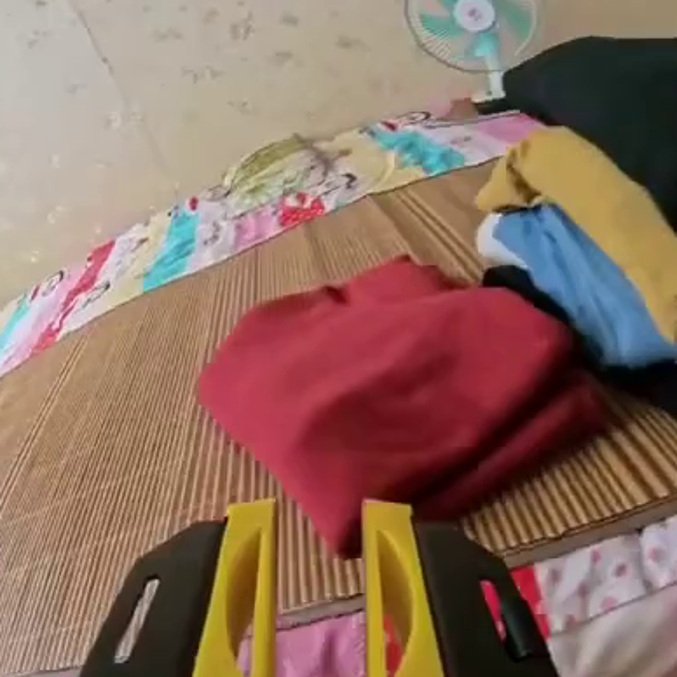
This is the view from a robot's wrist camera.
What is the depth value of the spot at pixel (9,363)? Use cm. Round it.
129
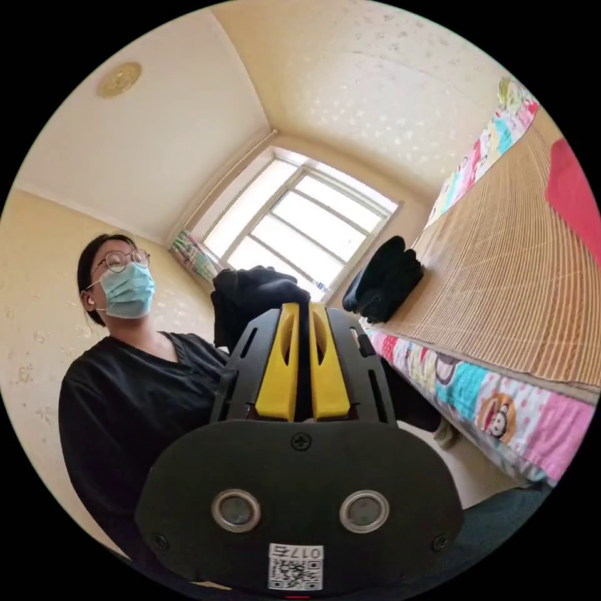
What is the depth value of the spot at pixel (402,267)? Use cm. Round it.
82
